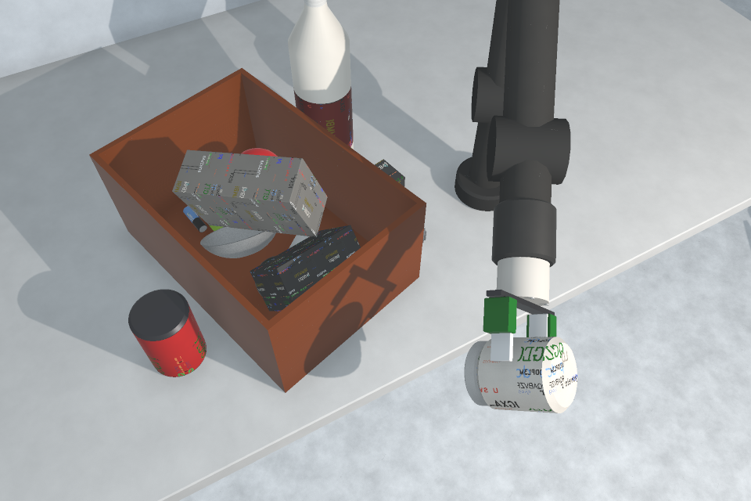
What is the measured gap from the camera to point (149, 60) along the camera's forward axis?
1250 millimetres

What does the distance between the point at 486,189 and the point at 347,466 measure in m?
0.883

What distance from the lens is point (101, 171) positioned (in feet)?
2.859

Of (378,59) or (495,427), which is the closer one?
(378,59)

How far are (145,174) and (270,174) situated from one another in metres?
0.280

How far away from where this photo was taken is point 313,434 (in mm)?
1623

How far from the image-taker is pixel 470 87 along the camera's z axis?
1203 mm

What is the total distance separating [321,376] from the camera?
0.857m

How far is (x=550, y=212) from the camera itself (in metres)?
0.687

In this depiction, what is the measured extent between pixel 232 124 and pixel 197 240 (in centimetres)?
19.3

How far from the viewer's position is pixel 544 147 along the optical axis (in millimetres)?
698

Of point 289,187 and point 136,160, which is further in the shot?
point 136,160

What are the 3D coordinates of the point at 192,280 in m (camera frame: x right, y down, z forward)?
(-0.244, 0.040, 0.851)

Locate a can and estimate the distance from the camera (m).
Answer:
(167, 332), 0.771 m

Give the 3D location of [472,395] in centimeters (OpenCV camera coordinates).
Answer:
(10.3, 15.3, 67.2)

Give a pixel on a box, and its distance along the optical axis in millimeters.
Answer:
(303, 266), 804 millimeters

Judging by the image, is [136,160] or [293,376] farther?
[136,160]

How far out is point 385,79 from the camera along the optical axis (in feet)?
3.991

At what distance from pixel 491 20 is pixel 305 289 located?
0.812 m
